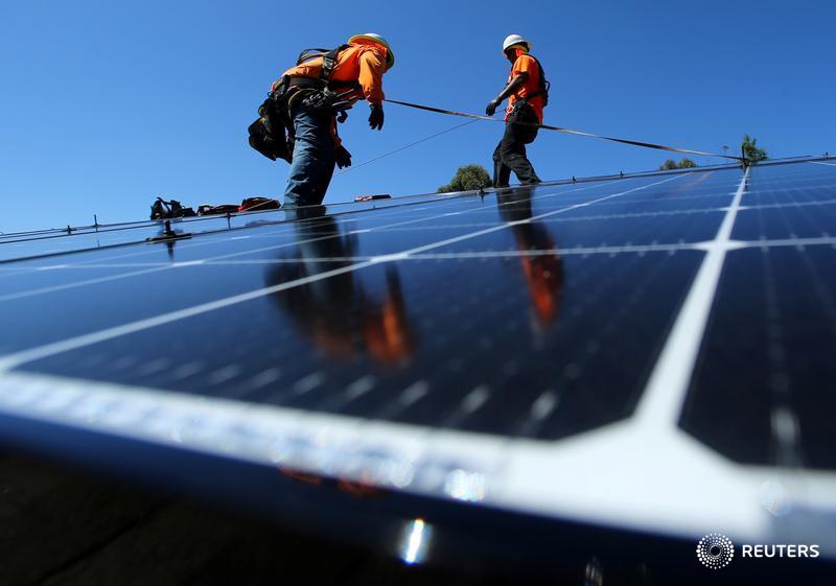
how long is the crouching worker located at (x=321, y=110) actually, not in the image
approx. 1.6 metres
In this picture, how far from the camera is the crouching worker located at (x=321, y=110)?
approx. 4.9 metres
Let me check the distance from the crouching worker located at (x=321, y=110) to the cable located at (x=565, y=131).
approx. 2.0 metres
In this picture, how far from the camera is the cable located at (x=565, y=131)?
approx. 5.2 metres
